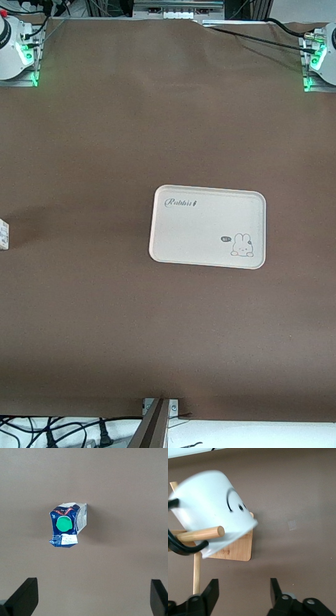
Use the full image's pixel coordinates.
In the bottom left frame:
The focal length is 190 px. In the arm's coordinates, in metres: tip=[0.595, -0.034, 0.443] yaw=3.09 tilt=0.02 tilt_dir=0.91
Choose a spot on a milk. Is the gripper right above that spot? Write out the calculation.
Milk: at (67, 525)
Going straight down, the gripper lands at: (105, 515)
Error right in the image ≈ -0.076 m
Error up in the image ≈ 0.005 m, ignoring height (the point only appears below the landing spot because of the viewpoint)
Image right, in the arm's axes = (cos(yaw), sin(yaw)) = (cos(3.09), sin(3.09)) = (-0.999, 0.052)
Image up, in the arm's axes = (-sin(yaw), cos(yaw)) = (-0.052, -0.999)
Move = error right × image right + error up × image up = -0.076 × (-0.999, 0.052) + 0.005 × (-0.052, -0.999) = (0.076, -0.009) m
Goal = tip + move = (0.595, -0.034) + (0.076, -0.009) = (0.671, -0.043) m
Length of the move = √(0.076² + (-0.009)²) = 0.077 m
Lined up (within 0.02 m)? 0.077 ≥ 0.02, so no
